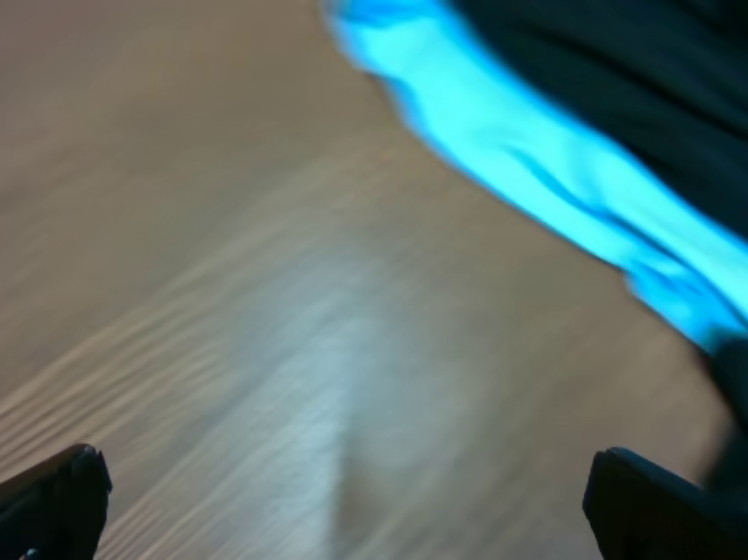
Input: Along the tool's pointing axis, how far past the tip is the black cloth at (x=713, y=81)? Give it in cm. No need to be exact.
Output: 23 cm
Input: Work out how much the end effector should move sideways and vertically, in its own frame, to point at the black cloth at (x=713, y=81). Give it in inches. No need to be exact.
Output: right: 8 in, up: 2 in
